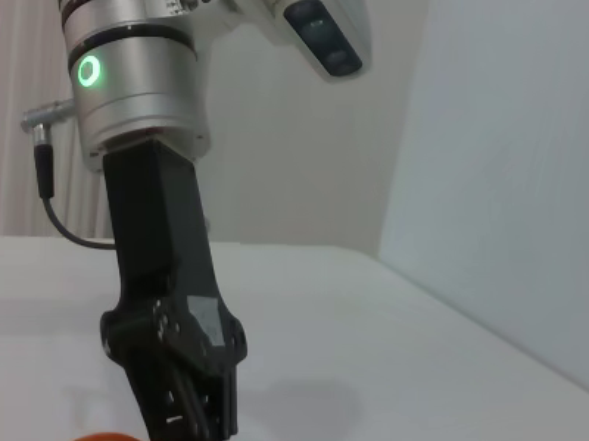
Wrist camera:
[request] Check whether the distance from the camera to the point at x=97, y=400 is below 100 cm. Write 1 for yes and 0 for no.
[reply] 1
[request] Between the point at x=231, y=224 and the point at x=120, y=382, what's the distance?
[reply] 117 cm
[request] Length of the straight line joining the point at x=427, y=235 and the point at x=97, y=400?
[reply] 41 cm
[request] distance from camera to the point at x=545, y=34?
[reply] 69 cm
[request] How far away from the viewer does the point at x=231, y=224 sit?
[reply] 168 cm
